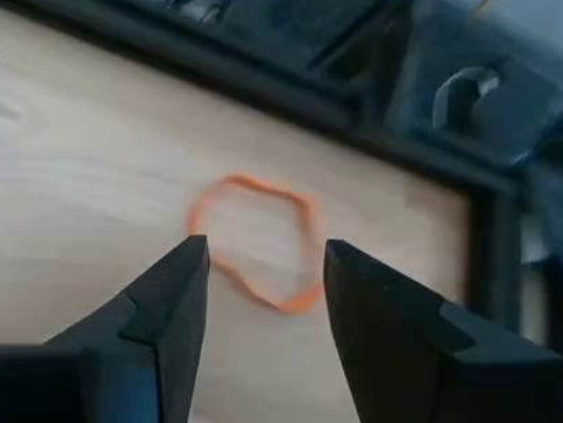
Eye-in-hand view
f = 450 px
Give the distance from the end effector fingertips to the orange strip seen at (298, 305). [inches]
Approx. 3.3 inches.

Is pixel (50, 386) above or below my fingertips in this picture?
Below.

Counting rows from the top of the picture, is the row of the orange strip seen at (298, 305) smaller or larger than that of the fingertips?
Larger.

